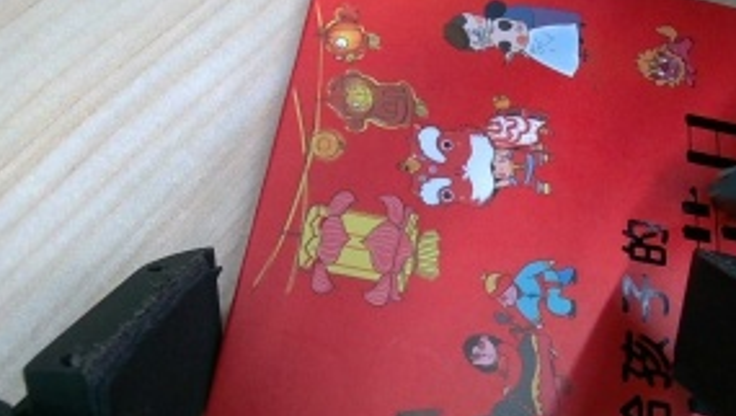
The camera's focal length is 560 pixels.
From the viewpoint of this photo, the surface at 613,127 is 104 mm away.
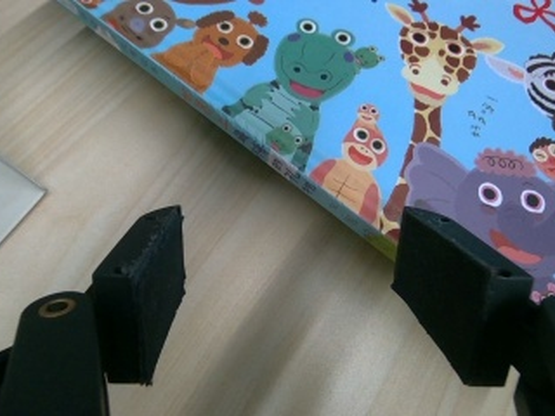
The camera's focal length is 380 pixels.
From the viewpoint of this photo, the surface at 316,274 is 154 mm away.
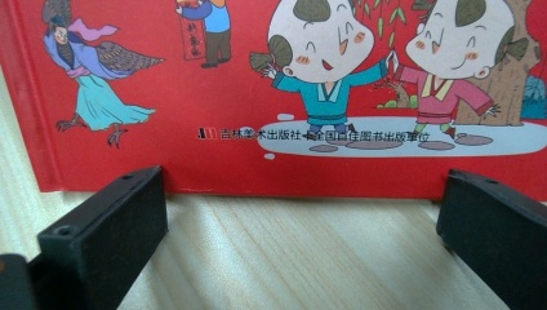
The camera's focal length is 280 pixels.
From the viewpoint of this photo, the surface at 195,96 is 80 mm away.
